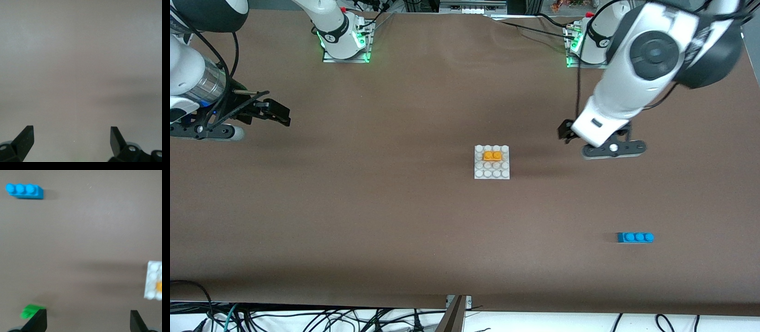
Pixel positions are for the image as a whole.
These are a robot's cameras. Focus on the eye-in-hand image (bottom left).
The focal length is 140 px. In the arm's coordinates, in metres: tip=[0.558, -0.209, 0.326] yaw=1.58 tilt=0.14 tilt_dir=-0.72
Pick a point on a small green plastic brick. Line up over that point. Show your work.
Small green plastic brick: at (31, 311)
Where the gripper would land: (104, 258)
Offset right in the image ~ -0.259 m
Offset up in the image ~ -0.185 m
Image right, in the arm's axes = (cos(yaw), sin(yaw)) = (cos(1.58), sin(1.58)) = (-0.009, 1.000)
Image up, in the arm's axes = (-sin(yaw), cos(yaw)) = (-1.000, -0.009)
Move = offset right * image right + offset up * image up = -0.259 * (-0.009, 1.000) + (-0.185) * (-1.000, -0.009) = (0.187, -0.257) m
Target = tip + move = (0.558, -0.209) + (0.187, -0.257) = (0.745, -0.466) m
Length of the move = sqrt(0.187**2 + (-0.257)**2) = 0.318 m
Lined up before the move (within 0.02 m)? 0.318 >= 0.02, so no
